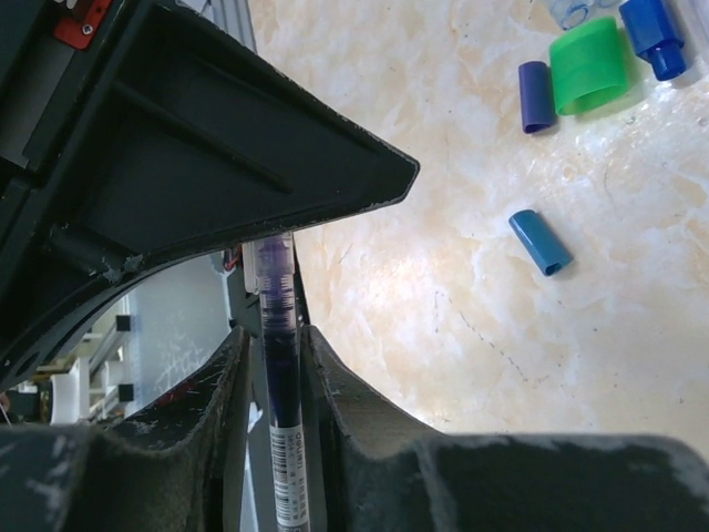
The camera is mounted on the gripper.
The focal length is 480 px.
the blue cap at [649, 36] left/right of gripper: Right.
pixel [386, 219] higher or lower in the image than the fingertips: Higher.
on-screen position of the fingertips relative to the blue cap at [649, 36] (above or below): Below.
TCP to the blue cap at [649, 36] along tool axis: 9.6cm.
